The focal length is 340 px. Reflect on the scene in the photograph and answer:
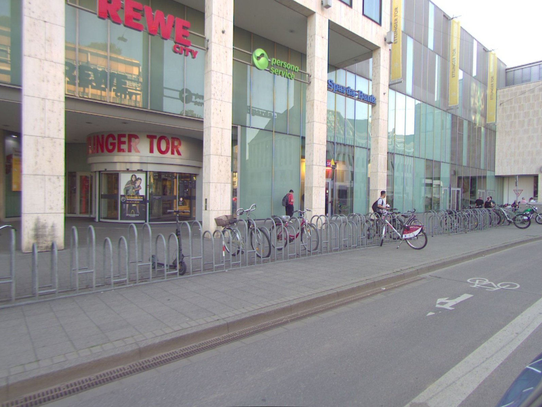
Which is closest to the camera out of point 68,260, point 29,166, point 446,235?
point 68,260

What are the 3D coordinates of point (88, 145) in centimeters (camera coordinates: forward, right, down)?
(1619, -887, -272)

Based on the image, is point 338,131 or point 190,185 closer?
point 190,185

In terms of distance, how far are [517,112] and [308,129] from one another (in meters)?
35.7

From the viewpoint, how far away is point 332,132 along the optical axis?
20.3 meters

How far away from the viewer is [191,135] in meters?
16.6

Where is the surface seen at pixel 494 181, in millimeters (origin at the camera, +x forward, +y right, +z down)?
(42820, 28225, -2715)

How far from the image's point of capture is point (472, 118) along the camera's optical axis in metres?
34.4

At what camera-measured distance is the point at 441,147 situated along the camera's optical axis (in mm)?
30044

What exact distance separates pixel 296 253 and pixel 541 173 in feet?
132

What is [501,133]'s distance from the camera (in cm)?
3933

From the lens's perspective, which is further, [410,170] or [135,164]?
[410,170]

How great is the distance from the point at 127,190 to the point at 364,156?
587 inches

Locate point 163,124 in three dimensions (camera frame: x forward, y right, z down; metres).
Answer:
(14.28, -4.59, -3.22)

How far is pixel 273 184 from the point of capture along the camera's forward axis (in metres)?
17.3

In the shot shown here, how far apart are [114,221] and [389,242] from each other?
12330mm

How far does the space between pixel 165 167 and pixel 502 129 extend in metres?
40.1

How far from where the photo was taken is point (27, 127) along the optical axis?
26.2 feet

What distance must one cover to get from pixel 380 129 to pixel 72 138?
54.1 ft

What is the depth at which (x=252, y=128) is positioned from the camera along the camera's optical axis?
16.5 meters

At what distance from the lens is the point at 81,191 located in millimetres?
20514

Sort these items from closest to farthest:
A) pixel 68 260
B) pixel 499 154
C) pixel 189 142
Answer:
pixel 68 260 < pixel 189 142 < pixel 499 154
